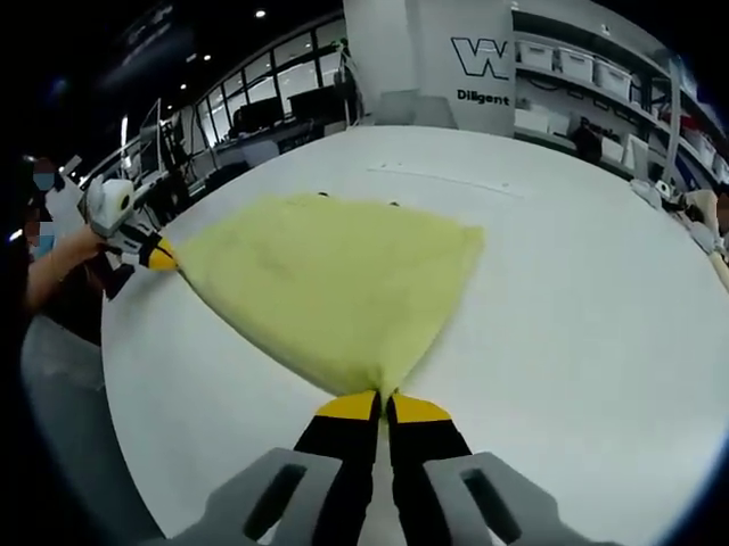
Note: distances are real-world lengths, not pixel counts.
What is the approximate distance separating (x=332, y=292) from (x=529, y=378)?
6.20 inches

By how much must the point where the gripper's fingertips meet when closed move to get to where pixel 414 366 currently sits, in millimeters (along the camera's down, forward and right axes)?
(-4, 16, 11)

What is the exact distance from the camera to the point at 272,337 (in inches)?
6.38

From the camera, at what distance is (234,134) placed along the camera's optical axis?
6.706 ft

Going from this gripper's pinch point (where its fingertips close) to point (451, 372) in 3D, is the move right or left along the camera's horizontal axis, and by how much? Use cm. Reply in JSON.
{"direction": "right", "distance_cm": 3.4}

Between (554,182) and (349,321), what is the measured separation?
481 millimetres

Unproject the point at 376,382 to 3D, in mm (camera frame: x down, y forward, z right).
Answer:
(55, 128, -1)

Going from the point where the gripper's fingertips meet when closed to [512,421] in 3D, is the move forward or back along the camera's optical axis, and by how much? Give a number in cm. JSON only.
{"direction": "back", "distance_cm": 2.0}

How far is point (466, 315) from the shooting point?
0.550 ft

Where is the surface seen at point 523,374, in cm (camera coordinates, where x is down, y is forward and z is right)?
(5.8, 12.7, 9.4)

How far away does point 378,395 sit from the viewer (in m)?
0.11

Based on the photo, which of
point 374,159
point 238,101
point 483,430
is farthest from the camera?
point 238,101

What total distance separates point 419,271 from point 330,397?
0.12 meters

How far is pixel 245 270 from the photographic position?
0.22 m

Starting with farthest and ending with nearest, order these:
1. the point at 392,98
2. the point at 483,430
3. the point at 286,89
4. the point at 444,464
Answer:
the point at 286,89 → the point at 392,98 → the point at 483,430 → the point at 444,464

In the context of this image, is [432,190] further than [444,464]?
Yes

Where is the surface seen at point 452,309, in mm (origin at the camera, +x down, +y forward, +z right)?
(19, 171, 55)

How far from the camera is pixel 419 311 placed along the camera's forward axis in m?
0.16

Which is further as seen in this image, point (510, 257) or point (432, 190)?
point (432, 190)

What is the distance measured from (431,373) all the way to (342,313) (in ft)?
0.24

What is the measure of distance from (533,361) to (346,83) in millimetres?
2677

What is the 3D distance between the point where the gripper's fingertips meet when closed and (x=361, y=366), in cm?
2.4

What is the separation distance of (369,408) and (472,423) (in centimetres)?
6.7

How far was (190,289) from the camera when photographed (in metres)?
0.23

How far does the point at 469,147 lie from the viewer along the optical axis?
53.4 centimetres

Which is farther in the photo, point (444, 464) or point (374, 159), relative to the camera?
point (374, 159)

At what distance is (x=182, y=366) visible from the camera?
0.15 m
